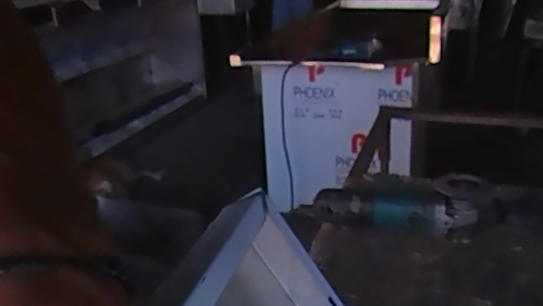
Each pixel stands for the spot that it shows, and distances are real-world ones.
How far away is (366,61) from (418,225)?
139.1 centimetres

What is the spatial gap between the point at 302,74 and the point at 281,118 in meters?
0.226

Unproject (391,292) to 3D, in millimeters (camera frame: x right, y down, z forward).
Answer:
(172, 200, 794)

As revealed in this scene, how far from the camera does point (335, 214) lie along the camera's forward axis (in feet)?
3.168

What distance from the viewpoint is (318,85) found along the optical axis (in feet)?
7.928

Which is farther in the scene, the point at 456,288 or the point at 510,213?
the point at 510,213

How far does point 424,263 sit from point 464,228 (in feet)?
0.379

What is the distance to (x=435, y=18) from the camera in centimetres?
242.7

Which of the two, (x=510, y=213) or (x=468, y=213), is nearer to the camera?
(x=468, y=213)

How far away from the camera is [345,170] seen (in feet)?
8.148

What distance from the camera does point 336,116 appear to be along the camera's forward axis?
240.4 centimetres

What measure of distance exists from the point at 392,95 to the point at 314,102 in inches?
13.46

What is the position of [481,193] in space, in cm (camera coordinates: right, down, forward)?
(34.2, 6.7, 90.0)

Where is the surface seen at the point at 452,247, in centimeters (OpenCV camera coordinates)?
(29.7, 15.5, 90.9)

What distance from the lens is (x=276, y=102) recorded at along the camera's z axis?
2.526 m

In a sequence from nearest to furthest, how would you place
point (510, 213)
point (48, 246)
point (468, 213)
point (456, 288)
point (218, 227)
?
point (48, 246), point (218, 227), point (456, 288), point (468, 213), point (510, 213)

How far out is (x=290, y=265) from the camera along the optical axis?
43.2 cm

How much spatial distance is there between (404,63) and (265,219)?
1.922 m

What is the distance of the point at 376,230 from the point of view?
0.938 m

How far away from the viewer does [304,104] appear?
2.471 metres

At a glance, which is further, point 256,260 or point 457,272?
point 457,272

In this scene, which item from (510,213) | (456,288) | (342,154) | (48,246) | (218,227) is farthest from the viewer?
(342,154)

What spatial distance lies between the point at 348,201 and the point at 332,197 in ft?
0.094
